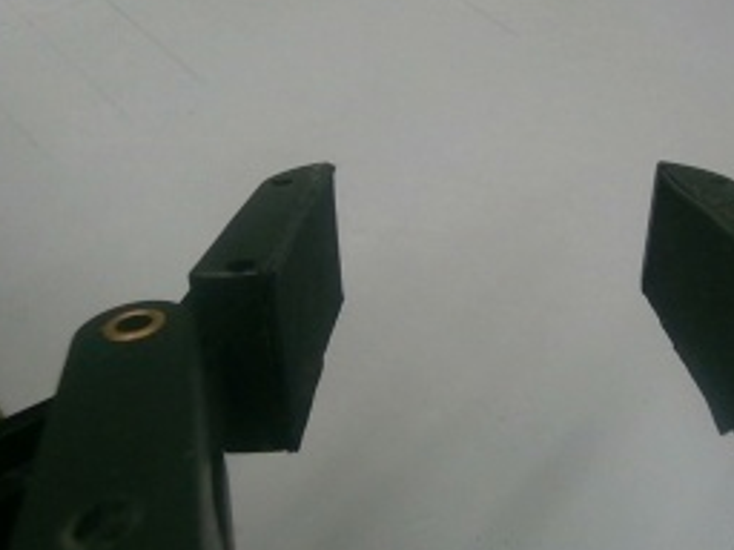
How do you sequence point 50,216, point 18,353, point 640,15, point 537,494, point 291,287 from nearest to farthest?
point 291,287 < point 537,494 < point 18,353 < point 50,216 < point 640,15

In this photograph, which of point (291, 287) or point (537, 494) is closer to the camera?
point (291, 287)

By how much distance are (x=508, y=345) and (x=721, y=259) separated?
11.2cm

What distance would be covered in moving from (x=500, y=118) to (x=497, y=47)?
0.043 m

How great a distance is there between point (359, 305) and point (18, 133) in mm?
138

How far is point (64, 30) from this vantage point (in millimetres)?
263

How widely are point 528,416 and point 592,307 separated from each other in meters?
0.044

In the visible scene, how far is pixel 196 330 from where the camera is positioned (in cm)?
7.9

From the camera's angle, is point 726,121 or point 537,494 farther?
point 726,121

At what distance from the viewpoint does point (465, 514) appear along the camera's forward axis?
0.547 feet

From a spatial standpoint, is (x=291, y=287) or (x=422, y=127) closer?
(x=291, y=287)

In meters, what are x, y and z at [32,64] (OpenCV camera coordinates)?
(-0.126, -0.081, 0.253)

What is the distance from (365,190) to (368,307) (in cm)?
4.6

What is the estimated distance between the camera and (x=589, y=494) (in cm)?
16.8

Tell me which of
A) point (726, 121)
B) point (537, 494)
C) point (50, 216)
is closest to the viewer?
point (537, 494)

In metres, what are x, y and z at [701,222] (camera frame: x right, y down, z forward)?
(0.050, -0.008, 0.087)

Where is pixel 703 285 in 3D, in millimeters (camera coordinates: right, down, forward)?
(50, 2, 87)

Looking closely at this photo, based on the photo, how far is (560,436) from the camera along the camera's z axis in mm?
176

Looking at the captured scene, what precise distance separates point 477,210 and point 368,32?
101 mm

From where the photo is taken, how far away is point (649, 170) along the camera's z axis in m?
0.225

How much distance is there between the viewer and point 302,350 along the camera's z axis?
9.0 centimetres

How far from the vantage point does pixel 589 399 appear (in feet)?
0.596

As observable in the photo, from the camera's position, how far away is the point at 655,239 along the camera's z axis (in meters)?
0.102
